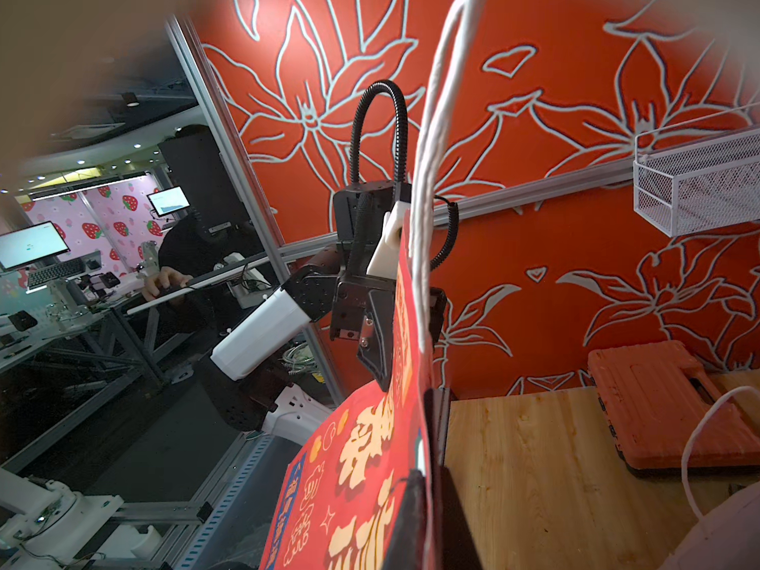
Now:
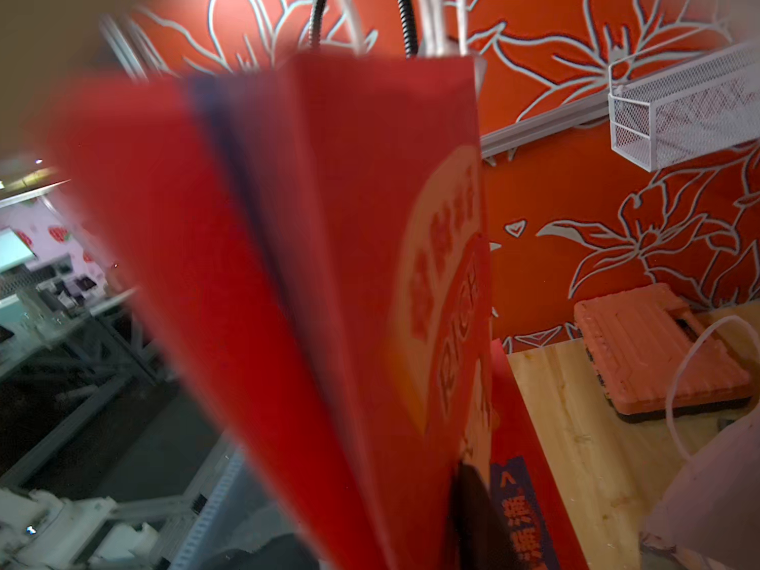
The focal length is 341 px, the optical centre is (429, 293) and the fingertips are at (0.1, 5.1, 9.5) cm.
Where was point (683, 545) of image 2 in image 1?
out of view
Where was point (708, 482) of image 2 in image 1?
[718, 542]
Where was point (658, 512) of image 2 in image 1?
[669, 566]
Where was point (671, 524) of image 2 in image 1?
out of view
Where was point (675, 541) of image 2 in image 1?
out of view
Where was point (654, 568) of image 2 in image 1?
out of view
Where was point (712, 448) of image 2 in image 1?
[724, 510]
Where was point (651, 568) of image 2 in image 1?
out of view
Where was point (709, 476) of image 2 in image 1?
[720, 537]
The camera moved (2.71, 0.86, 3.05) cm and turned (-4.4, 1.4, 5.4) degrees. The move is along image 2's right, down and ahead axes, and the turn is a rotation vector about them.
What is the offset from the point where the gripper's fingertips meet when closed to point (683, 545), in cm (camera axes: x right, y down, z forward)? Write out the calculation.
In image 1: out of view, so can't triangulate
Estimated depth: about 21.2 cm
Right of the camera: about 15.9 cm
Down from the camera: about 14.7 cm
Offset = (right, down, depth) - fingertips = (15.9, 14.7, 21.2) - (0.1, 5.1, 9.5) = (15.8, 9.6, 11.7) cm
Between the fingers? no
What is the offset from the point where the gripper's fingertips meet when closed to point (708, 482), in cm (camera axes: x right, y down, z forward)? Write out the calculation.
In image 1: (718, 542)
Lens distortion: small
Corrected for the turn = (718, 542) rotated by (4.4, -1.4, -5.4) degrees = (710, 474)
Shift in y = 474 - 482 = -8 px, too small to triangulate
Estimated depth: about 24.3 cm
Right of the camera: about 20.0 cm
Down from the camera: about 12.6 cm
Offset = (right, down, depth) - fingertips = (20.0, 12.6, 24.3) - (0.1, 5.1, 9.5) = (19.9, 7.5, 14.8) cm
Between the fingers? no
